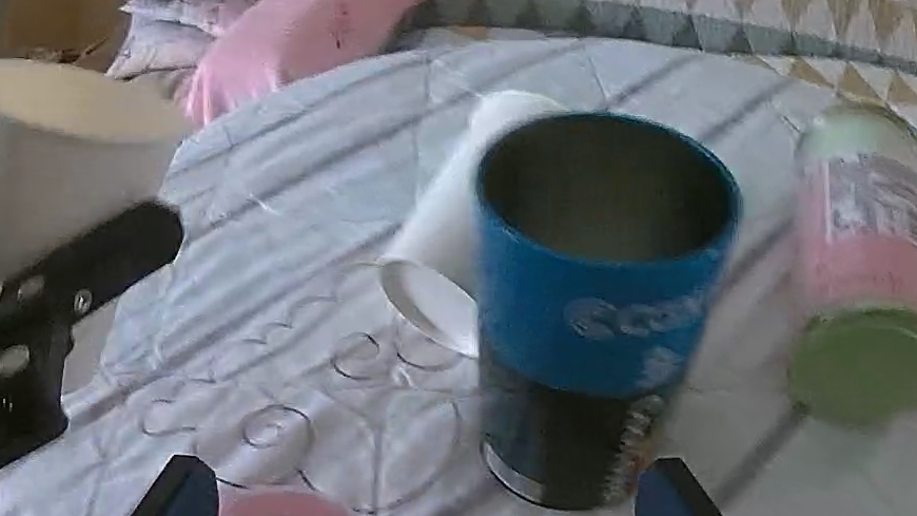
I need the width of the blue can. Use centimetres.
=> 6
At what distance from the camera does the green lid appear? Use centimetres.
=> 18
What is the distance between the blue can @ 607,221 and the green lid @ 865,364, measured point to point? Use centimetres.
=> 11
